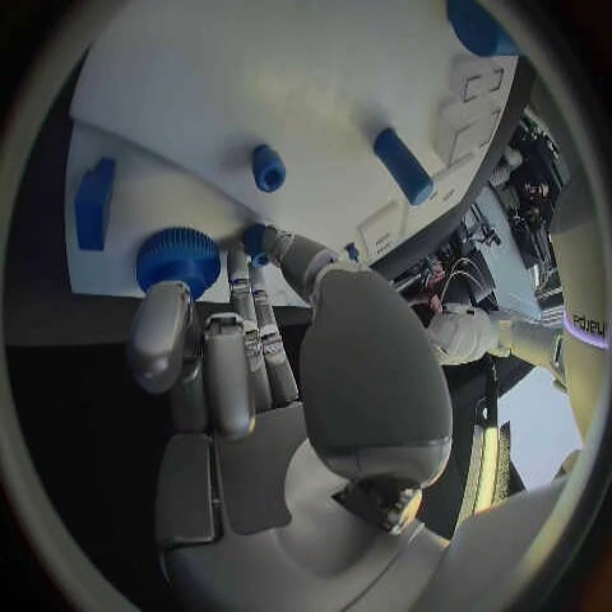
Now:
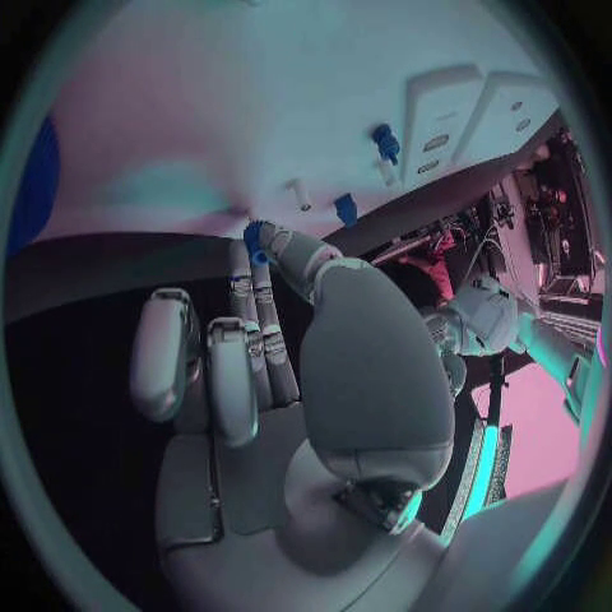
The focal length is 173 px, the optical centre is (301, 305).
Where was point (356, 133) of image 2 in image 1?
[336, 250]
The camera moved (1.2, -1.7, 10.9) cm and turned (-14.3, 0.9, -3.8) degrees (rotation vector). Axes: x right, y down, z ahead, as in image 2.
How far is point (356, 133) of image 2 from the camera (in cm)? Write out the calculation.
Match in image 1: (336, 250)
Lens distortion: too large to triangulate
Depth ≈ 8.4 cm
